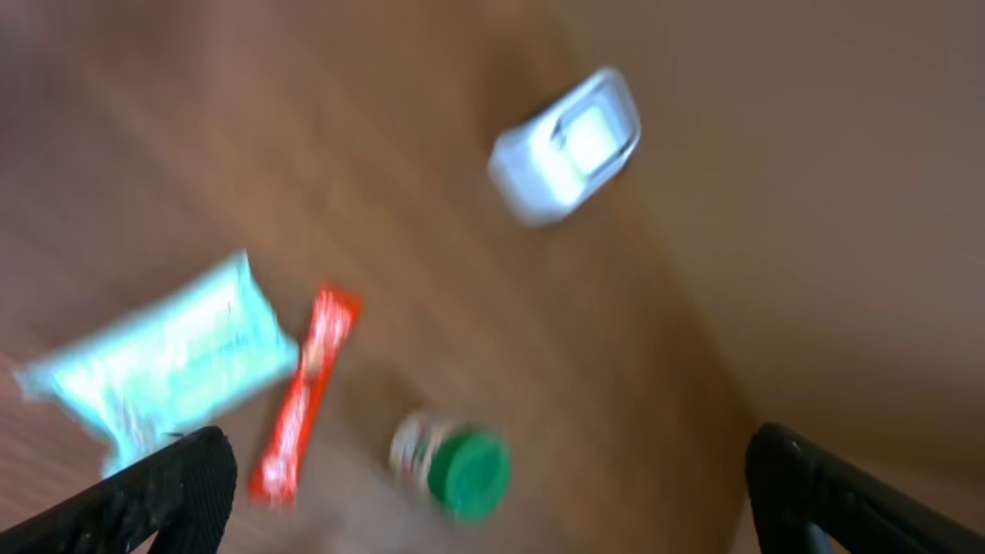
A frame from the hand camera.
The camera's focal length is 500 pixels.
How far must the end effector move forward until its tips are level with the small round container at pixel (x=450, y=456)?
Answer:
7.8 inches.
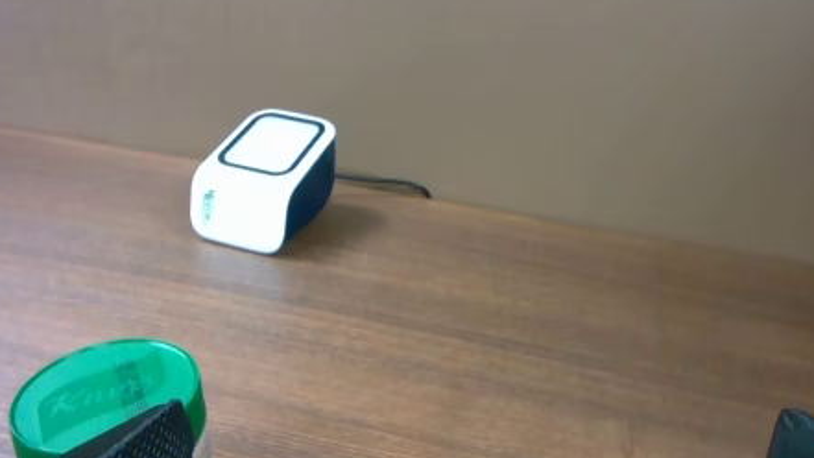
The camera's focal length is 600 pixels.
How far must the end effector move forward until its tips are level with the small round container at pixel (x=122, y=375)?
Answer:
4.6 inches.
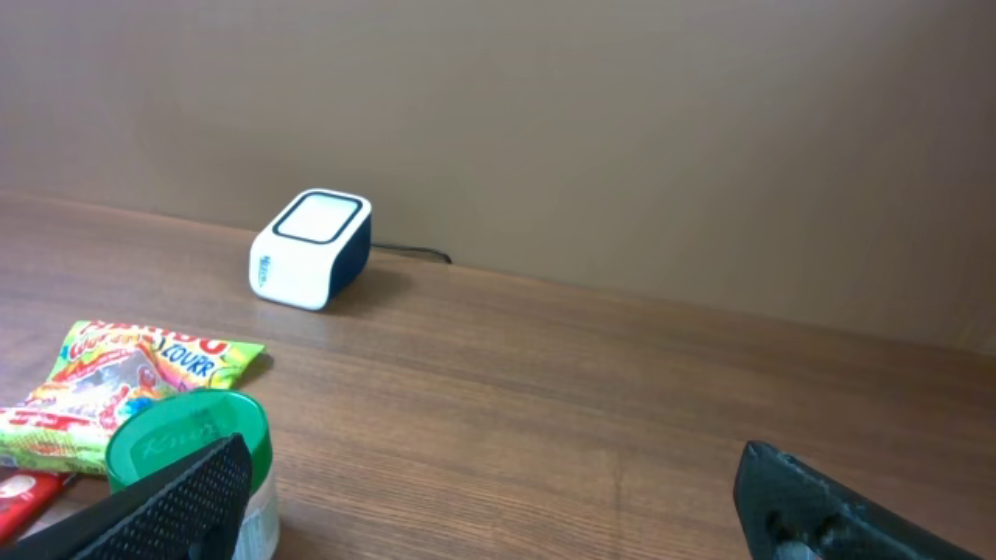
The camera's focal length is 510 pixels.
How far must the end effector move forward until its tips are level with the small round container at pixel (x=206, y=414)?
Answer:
4.6 inches.
